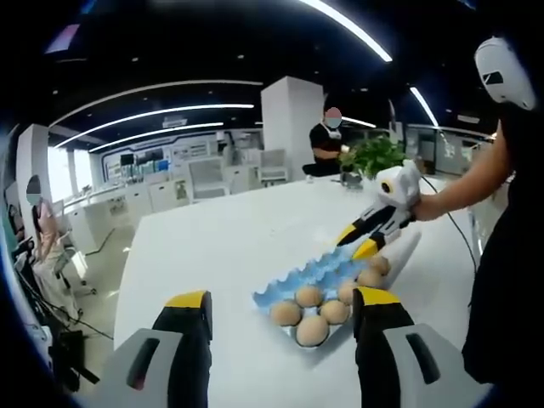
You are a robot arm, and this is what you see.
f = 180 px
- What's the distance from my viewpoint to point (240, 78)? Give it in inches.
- about 127.1 in
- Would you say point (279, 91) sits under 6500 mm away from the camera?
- yes
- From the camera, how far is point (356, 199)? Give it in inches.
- about 33.2 in
